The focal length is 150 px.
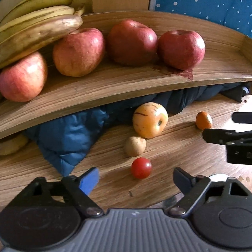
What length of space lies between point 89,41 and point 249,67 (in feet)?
1.16

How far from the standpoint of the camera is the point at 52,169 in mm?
165

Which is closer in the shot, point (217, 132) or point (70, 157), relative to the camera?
point (217, 132)

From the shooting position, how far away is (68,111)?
0.478 ft

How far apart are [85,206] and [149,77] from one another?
155 millimetres

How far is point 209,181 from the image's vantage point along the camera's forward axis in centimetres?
7.8

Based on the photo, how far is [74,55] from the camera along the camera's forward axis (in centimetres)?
13.2

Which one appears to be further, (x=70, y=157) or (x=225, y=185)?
(x=70, y=157)

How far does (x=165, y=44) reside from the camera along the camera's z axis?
0.512 ft

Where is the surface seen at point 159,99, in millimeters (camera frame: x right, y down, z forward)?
(47, -37, 195)

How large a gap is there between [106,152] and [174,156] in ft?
0.29

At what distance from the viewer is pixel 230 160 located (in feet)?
0.35

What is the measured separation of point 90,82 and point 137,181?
0.13m

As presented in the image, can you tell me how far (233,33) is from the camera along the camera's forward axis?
8.65 inches

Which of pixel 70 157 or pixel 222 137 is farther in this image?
pixel 70 157

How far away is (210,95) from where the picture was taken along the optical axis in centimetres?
23.3

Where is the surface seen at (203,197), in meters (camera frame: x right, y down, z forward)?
(0.042, 0.040, 0.064)

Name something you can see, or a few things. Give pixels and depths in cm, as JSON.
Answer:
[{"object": "cherry tomato", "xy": [141, 167], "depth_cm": 15.2}, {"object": "wooden table", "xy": [192, 155], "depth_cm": 17.9}]
